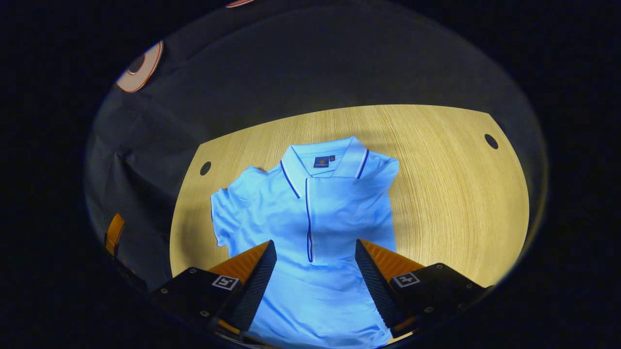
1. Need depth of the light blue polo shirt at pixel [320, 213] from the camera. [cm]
Roughly 23.4 centimetres.
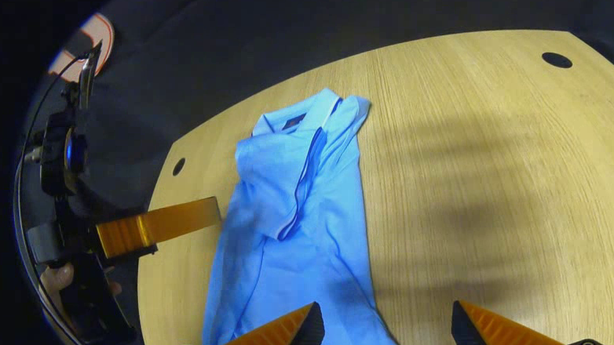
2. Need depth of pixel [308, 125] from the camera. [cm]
Roughly 35.3 centimetres.
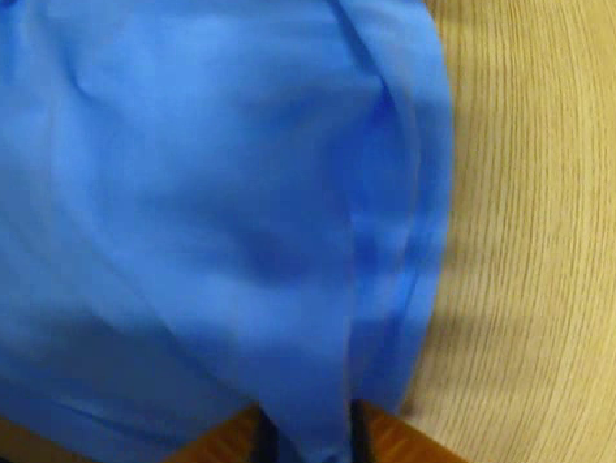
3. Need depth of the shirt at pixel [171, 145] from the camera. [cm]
Roughly 12.5 centimetres.
